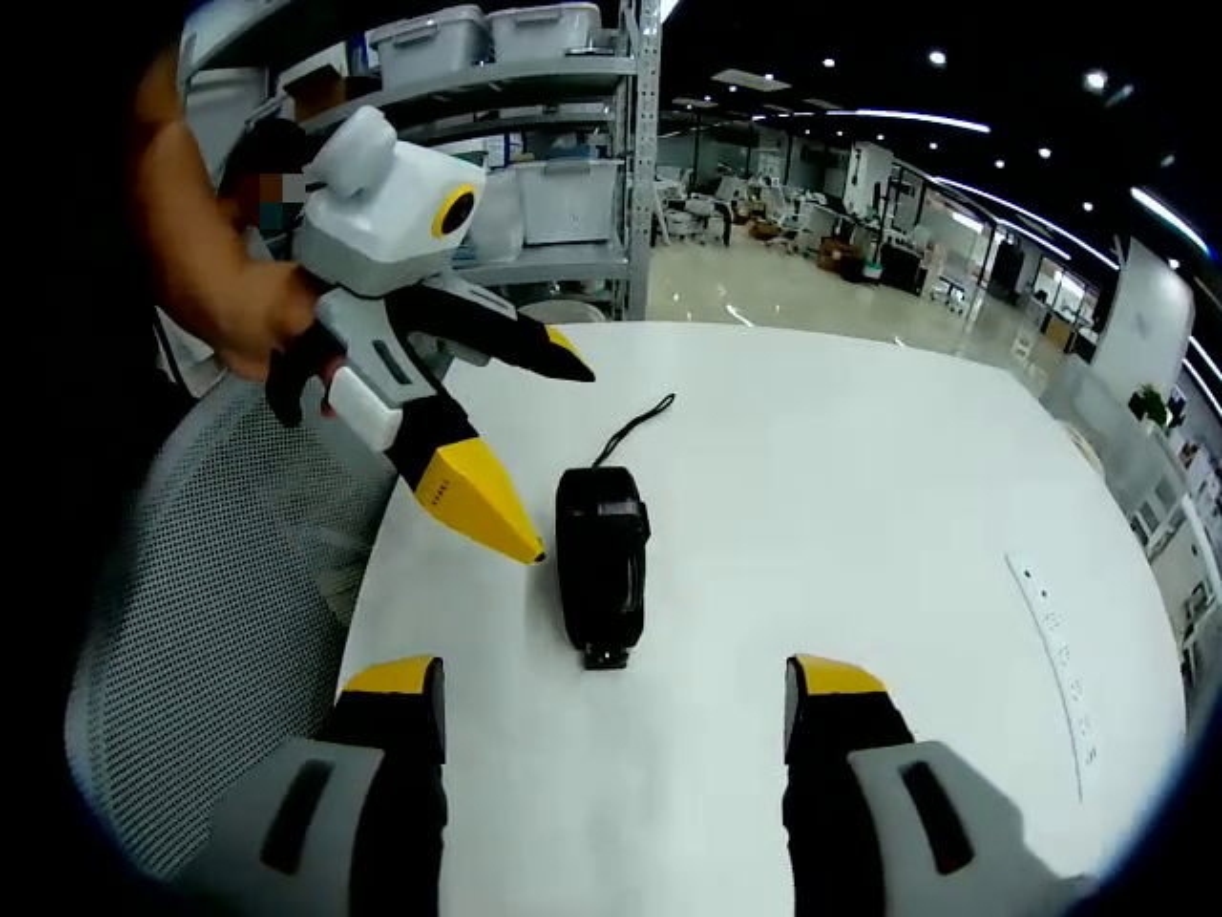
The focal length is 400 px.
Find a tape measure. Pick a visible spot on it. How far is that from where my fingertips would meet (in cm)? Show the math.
Where the fingertips would meet: at (630, 657), depth: about 12.5 cm
Tape measure: at (602, 554), depth: about 19.0 cm
Ahead = object depth - fingertip depth = 19.0 - 12.5 = 6.5 cm
Right of the fingertips: about -1.2 cm
Down from the fingertips: about -2.3 cm
Straight-line distance = sqrt(ahead^2 + right^2 + down^2) = sqrt(6.5^2 + (-1.2)^2 + (-2.3)^2) = 7.0 cm
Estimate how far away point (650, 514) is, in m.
0.297
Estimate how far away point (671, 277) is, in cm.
310.1
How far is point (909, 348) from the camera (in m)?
0.581
